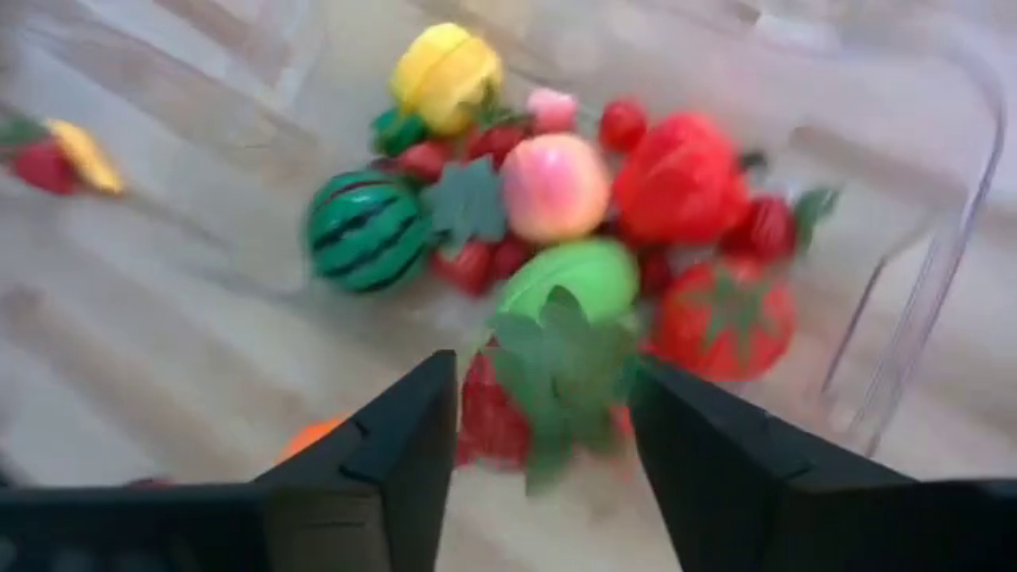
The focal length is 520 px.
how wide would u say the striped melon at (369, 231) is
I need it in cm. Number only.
5.8
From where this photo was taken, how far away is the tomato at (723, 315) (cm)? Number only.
21.0
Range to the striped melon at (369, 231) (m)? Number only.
0.234
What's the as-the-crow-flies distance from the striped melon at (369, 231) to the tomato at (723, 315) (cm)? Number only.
15.6
